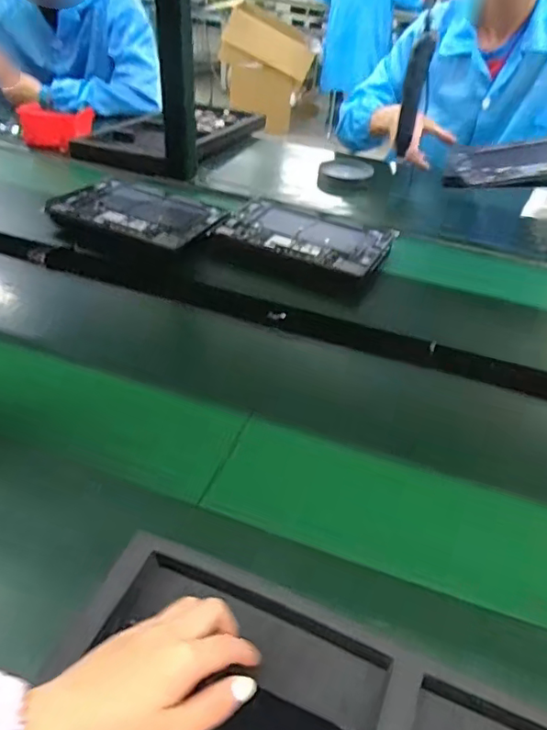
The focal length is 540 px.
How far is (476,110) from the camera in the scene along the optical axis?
1091mm

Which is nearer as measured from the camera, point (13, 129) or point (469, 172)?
point (469, 172)

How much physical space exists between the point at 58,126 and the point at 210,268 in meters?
0.474

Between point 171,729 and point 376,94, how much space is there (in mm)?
1212

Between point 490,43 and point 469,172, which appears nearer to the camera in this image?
point 469,172

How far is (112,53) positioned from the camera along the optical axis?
1241 mm

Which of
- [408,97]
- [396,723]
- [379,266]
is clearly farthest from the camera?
[408,97]

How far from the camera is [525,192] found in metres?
1.171

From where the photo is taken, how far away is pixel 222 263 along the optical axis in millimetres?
859

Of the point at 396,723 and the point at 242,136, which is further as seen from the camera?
the point at 242,136

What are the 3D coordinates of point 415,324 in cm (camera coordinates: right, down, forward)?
(26.6, -7.6, 102.0)

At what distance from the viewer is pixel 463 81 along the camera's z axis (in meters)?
1.089

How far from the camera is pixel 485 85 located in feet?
3.517

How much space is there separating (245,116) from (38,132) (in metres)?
0.473

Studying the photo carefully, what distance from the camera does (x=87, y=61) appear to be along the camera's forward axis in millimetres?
1274

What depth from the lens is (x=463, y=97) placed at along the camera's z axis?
1.098 m

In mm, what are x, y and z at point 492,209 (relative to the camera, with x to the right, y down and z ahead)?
(483, -342, 1199)

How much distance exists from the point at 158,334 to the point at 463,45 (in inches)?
32.56

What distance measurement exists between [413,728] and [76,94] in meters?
1.305

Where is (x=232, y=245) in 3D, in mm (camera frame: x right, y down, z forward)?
(-63, -184, 844)

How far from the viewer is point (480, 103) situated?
1.083 metres

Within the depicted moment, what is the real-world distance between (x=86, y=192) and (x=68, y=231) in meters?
0.103

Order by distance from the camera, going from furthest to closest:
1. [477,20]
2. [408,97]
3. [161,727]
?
[477,20] → [408,97] → [161,727]
